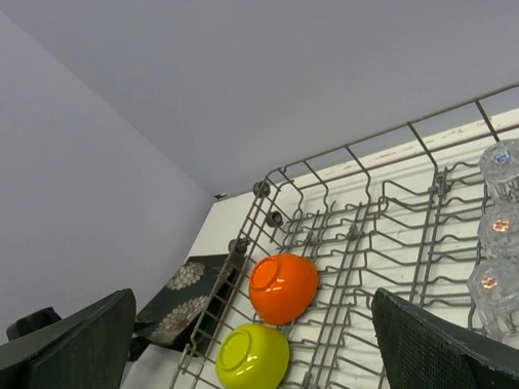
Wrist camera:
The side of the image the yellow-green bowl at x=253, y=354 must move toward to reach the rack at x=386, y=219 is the right.
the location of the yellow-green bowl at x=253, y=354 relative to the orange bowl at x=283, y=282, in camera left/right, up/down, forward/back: 0.042 metres left, 0.088 metres down and 0.048 metres back
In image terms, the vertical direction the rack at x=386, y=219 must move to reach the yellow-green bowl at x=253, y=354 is down.
